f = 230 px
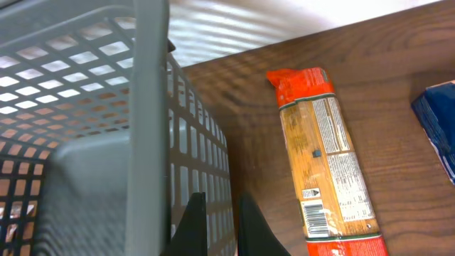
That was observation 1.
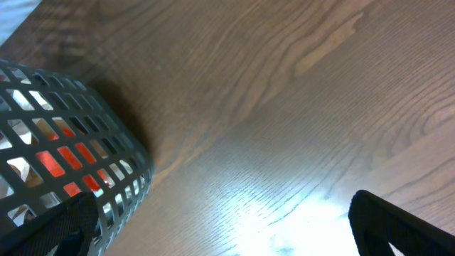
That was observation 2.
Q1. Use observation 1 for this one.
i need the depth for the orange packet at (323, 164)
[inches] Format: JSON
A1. {"value_in": 12}

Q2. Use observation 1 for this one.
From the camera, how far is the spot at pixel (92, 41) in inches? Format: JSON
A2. {"value_in": 8}

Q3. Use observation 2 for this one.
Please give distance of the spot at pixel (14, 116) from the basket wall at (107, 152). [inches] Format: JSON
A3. {"value_in": 4}

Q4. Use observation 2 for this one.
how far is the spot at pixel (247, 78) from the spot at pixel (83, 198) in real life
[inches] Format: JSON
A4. {"value_in": 12}

